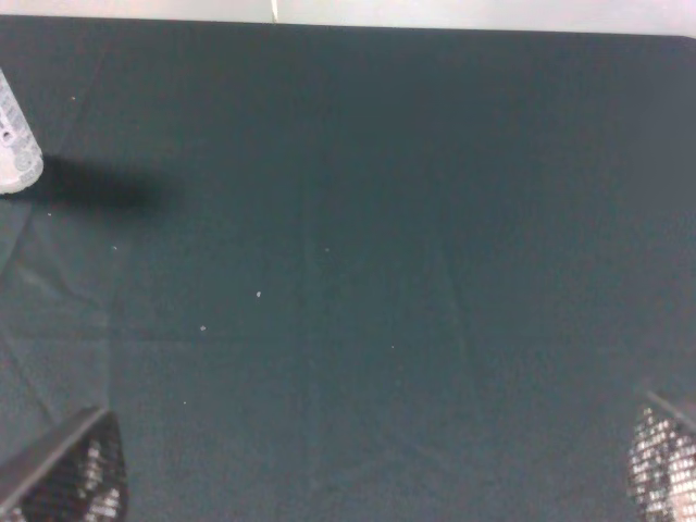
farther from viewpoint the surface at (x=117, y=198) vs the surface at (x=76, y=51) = the surface at (x=76, y=51)
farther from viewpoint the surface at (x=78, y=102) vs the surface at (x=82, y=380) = the surface at (x=78, y=102)
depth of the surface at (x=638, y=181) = 53 centimeters
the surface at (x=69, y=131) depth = 54 centimeters
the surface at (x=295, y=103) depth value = 58 centimeters
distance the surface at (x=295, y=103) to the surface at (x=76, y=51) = 21 centimeters
